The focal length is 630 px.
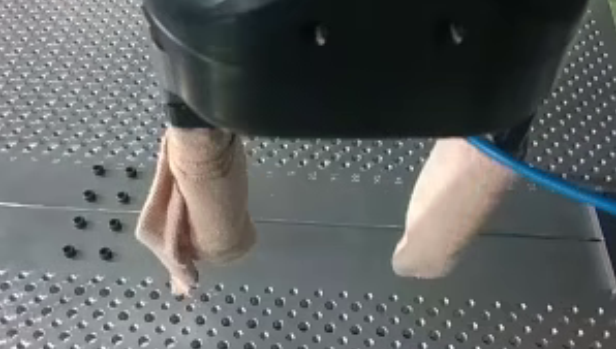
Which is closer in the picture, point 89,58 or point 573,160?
point 573,160

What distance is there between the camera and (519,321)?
0.49 metres

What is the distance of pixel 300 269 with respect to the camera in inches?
20.23

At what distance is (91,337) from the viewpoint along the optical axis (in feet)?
1.54

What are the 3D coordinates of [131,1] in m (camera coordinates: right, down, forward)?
(-0.210, -0.206, 0.752)

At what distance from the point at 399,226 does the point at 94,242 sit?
26.1 centimetres

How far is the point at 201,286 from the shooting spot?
1.640 feet

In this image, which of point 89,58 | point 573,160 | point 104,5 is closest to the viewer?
point 573,160

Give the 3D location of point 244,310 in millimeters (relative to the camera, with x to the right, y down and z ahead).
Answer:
(-49, 107, 488)

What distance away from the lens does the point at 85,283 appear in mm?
500

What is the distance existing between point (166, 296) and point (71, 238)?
4.07 inches

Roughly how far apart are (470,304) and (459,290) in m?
0.01

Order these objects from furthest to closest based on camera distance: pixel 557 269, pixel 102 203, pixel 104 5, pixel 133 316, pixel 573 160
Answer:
pixel 104 5
pixel 573 160
pixel 102 203
pixel 557 269
pixel 133 316

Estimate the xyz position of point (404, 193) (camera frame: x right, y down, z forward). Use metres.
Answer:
(0.087, 0.017, 0.569)

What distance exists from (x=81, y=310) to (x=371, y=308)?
226 millimetres

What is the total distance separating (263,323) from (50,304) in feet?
0.55

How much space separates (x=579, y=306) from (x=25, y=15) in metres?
0.66

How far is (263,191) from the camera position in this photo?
0.57m

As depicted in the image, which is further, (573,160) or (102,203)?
(573,160)

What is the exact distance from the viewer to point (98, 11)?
29.09 inches

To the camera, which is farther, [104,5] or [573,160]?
[104,5]

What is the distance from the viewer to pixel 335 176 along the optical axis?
1.906 feet

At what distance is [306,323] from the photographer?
0.48 m
